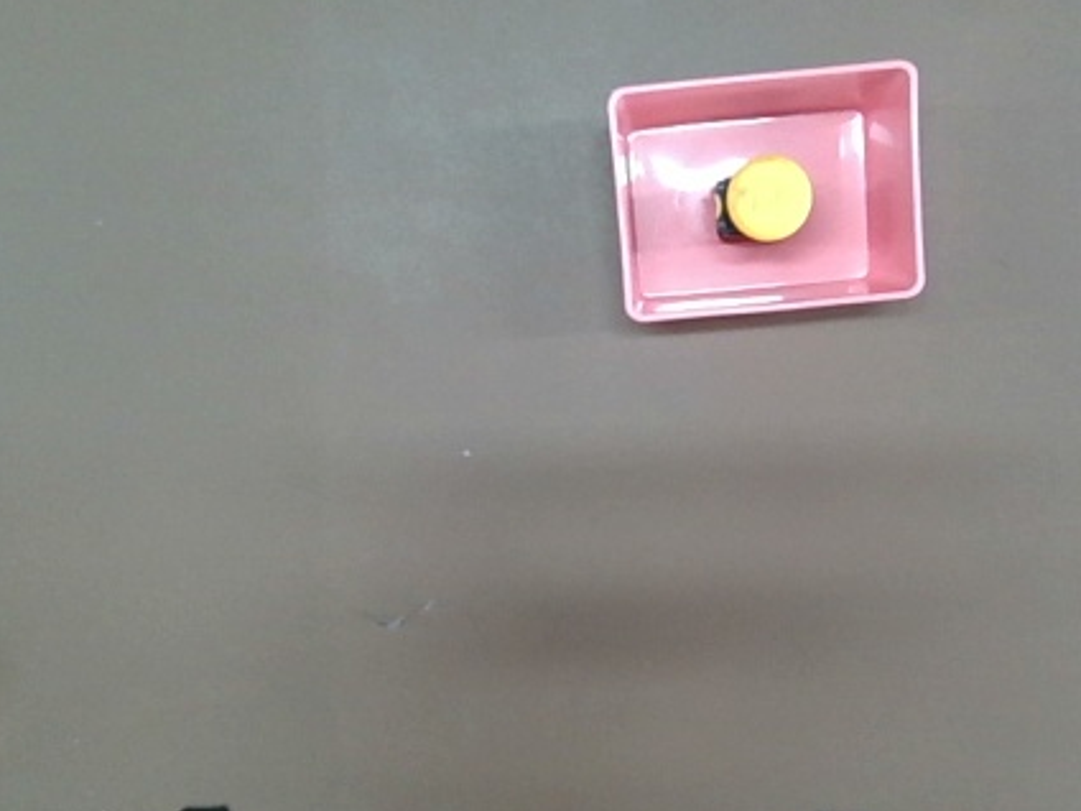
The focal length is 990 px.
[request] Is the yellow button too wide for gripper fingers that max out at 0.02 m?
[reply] yes
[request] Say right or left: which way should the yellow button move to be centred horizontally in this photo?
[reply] left
